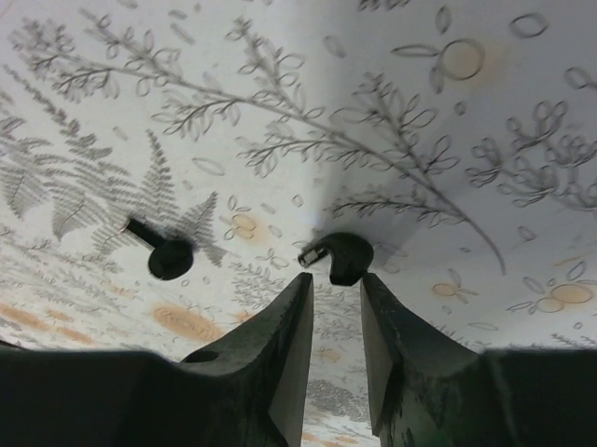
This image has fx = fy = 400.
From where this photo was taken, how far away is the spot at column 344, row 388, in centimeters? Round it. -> 26 cm
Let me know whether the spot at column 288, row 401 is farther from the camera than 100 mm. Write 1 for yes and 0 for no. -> 0
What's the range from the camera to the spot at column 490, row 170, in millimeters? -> 101 mm
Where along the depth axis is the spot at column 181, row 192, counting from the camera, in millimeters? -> 148 mm
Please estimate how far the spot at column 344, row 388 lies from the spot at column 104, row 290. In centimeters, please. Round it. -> 16 cm
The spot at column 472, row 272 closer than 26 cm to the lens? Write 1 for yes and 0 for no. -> 1
